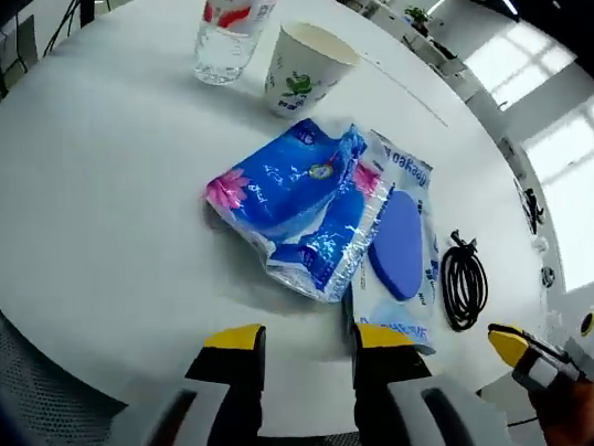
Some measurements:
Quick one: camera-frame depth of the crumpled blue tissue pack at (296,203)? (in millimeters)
158 mm
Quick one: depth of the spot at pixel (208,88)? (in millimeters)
185 mm
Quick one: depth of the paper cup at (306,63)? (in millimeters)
146 mm
